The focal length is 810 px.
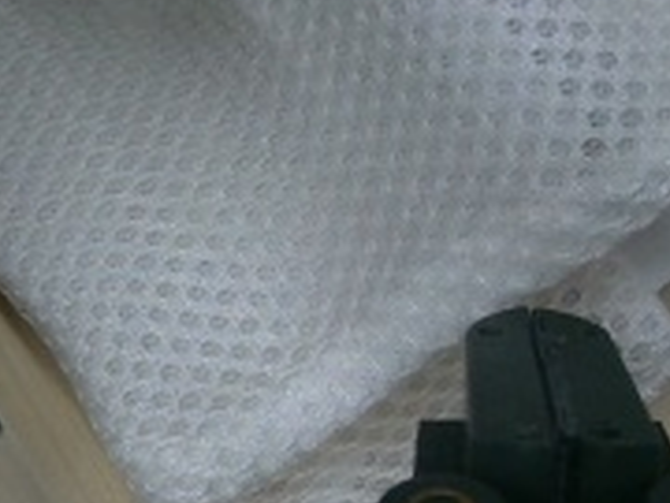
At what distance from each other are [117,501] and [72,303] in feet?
0.104

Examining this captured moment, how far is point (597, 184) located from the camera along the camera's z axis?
0.108 meters

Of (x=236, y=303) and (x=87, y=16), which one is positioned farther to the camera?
(x=87, y=16)

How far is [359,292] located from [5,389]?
0.063 m

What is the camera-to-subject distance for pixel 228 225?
0.126 metres

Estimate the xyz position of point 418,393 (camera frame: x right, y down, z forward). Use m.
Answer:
(0.012, 0.019, 0.110)

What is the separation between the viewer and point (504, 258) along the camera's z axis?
0.364 feet

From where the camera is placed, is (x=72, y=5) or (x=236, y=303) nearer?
(x=236, y=303)

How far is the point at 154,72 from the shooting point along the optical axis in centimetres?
14.0

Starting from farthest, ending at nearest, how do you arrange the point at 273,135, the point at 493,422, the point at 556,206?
1. the point at 273,135
2. the point at 556,206
3. the point at 493,422

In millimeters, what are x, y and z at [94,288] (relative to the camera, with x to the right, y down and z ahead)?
(-35, 6, 127)

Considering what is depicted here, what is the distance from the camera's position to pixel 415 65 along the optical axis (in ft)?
0.401

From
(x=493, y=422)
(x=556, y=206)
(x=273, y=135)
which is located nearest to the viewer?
(x=493, y=422)

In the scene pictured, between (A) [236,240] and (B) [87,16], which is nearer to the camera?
(A) [236,240]

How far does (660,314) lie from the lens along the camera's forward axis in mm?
110

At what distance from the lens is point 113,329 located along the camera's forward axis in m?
0.125

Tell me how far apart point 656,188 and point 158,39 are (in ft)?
0.274

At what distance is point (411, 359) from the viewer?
0.111 metres

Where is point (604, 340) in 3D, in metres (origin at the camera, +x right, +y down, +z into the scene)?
(0.029, 0.009, 0.082)

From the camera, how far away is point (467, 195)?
0.116 meters

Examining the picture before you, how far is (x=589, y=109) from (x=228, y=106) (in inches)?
2.22

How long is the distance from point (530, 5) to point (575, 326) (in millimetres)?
55

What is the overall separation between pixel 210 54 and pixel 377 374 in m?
0.060
